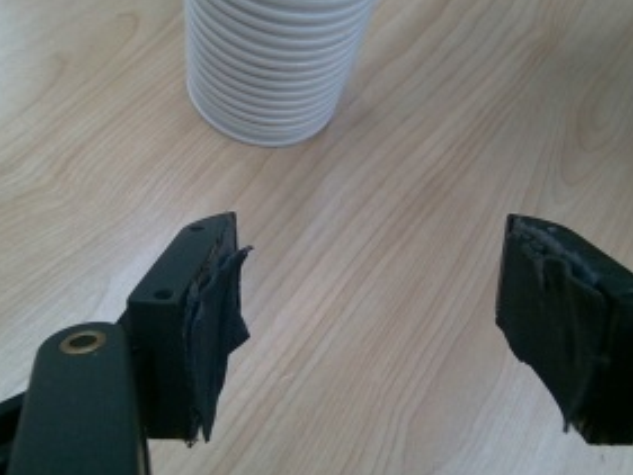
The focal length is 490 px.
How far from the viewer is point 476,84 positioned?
0.27 metres

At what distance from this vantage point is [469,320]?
20.6cm

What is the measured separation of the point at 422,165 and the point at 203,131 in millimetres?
104

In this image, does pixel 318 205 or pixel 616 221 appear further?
pixel 616 221

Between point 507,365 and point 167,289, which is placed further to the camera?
point 507,365

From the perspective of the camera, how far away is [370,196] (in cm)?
22.3

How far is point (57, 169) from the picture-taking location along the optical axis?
19.7 centimetres

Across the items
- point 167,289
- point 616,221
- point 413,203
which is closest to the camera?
point 167,289

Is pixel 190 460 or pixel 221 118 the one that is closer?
pixel 190 460

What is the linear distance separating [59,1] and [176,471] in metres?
0.22

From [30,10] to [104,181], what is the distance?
100mm

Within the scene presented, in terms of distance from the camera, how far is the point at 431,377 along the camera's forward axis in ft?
0.63

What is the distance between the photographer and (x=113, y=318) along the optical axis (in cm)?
17.6

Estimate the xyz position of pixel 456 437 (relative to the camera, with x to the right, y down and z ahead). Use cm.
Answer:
(5.3, 7.6, 18.3)

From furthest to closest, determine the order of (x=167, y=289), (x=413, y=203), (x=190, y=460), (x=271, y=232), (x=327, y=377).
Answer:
(x=413, y=203) > (x=271, y=232) > (x=327, y=377) > (x=190, y=460) > (x=167, y=289)

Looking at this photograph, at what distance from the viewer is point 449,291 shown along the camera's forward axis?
0.21 meters

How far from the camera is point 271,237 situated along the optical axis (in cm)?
20.3

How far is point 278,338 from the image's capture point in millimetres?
185

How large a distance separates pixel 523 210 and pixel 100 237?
19.2cm

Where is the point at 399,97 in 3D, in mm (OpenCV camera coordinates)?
(43, -72, 254)

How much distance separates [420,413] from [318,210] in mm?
92

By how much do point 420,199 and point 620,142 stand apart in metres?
0.14

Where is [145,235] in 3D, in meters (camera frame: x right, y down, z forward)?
(-0.067, -0.001, 0.192)
